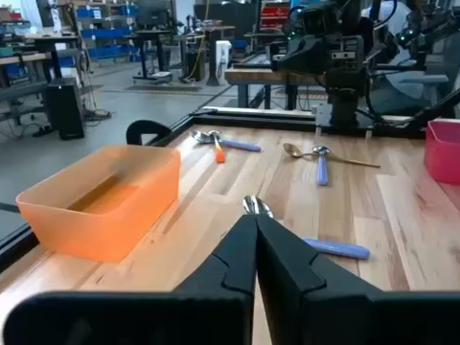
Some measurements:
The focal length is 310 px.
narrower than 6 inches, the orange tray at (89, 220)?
No.

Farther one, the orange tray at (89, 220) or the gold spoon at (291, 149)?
The gold spoon is further.

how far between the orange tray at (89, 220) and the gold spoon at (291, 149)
The distance is about 40.2 centimeters.

